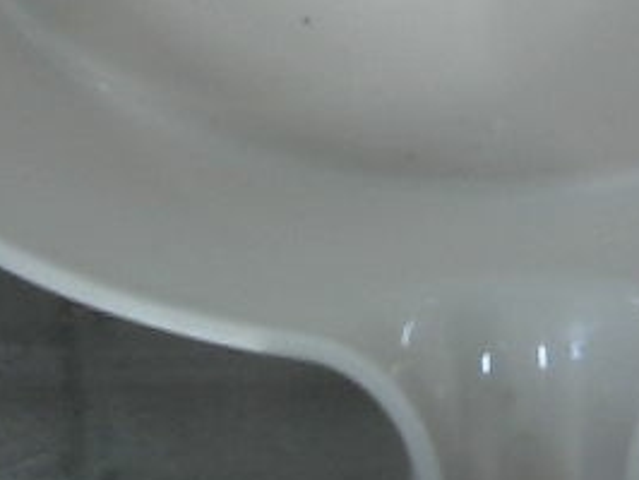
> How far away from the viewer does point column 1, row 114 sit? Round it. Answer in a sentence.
It's roughly 0.19 m from the lens.
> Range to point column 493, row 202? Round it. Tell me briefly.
0.19 m, roughly.
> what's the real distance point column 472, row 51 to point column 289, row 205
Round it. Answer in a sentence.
The distance is about 0.04 m.
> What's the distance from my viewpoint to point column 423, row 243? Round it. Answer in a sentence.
Point column 423, row 243 sits about 0.18 m away.
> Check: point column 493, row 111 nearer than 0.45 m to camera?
yes
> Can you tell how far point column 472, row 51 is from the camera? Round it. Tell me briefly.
0.19 m.
